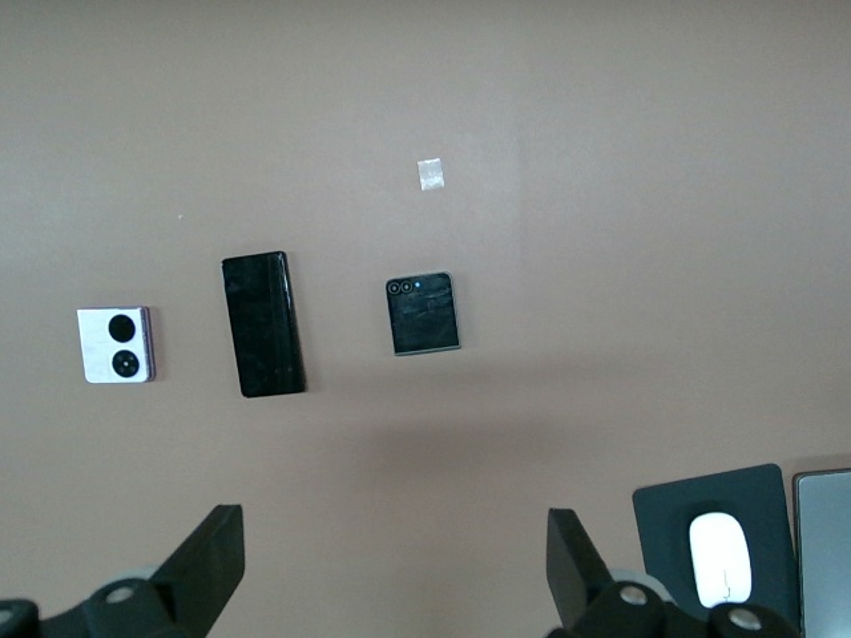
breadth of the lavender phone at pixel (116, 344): 82 mm
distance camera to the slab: 564 mm
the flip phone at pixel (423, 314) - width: 72 mm
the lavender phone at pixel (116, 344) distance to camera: 572 mm
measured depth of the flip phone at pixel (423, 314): 555 mm
